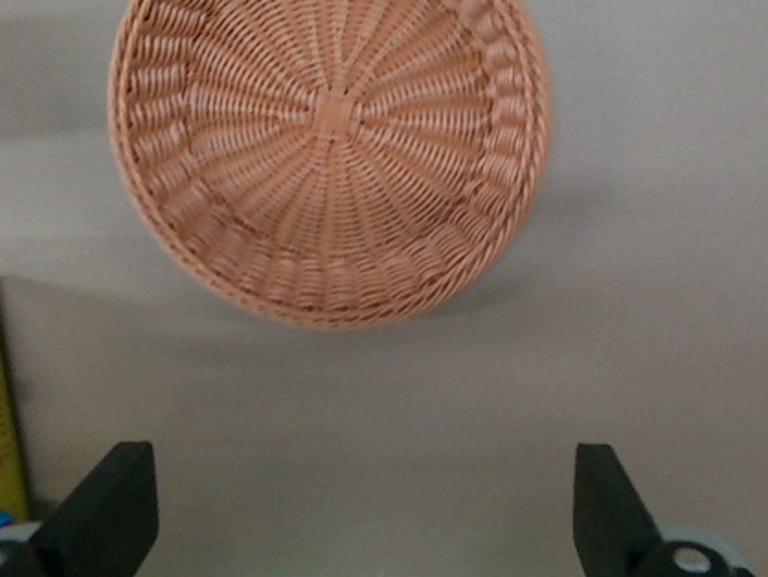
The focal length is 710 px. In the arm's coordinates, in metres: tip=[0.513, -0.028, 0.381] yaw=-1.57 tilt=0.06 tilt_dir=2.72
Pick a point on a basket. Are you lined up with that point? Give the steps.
Basket: at (331, 87)
Where the gripper would land: (416, 187)
Gap right in the picture: about -0.059 m
Gap up in the picture: about 0.074 m
Picture right, in the arm's axes = (cos(yaw), sin(yaw)) = (cos(-1.57), sin(-1.57)) = (0.001, -1.000)
Picture up, in the arm's axes = (-sin(yaw), cos(yaw)) = (1.000, 0.001)
Move = gap right * picture right + gap up * picture up = -0.059 * (0.001, -1.000) + 0.074 * (1.000, 0.001) = (0.074, 0.059) m
Target = tip + move = (0.513, -0.028) + (0.074, 0.059) = (0.587, 0.031) m
Distance to move = sqrt(0.074^2 + 0.059^2) = 0.095 m
Lined up (within 0.02 m)? 0.095 >= 0.02, so no
